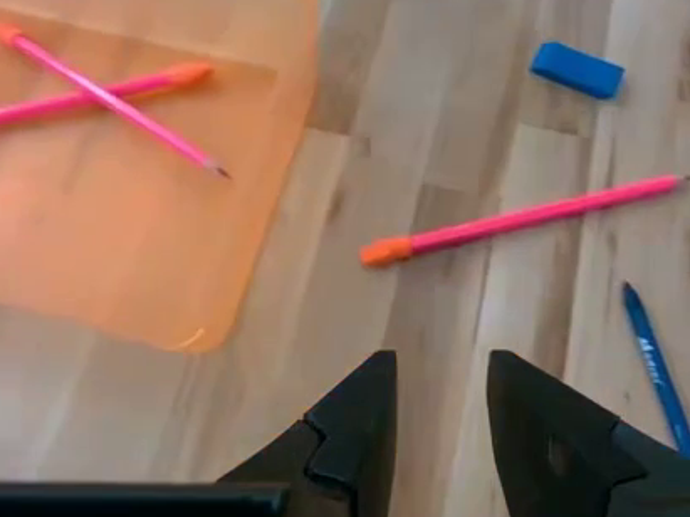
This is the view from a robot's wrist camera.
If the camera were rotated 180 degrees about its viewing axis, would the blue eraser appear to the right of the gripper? no
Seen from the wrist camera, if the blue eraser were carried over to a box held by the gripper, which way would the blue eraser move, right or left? left
